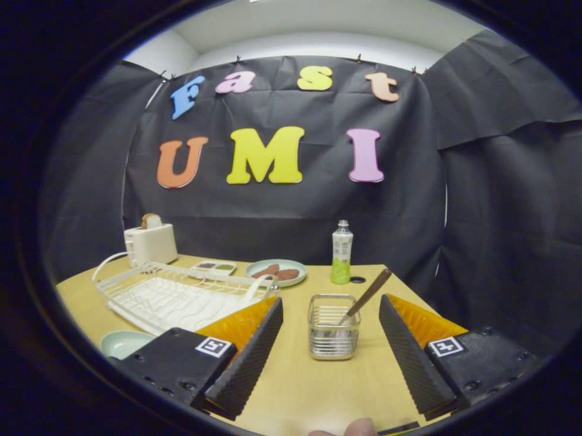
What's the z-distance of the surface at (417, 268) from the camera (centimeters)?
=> ~79.9 cm.
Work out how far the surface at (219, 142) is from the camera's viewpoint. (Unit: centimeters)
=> ~86.2 cm.
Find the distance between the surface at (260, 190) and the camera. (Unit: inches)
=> ~34.1 in.
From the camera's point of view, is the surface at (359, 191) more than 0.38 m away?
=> Yep.
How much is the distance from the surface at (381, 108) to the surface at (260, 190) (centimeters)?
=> ~81.3 cm.
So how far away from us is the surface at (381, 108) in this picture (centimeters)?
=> ~81.7 cm.
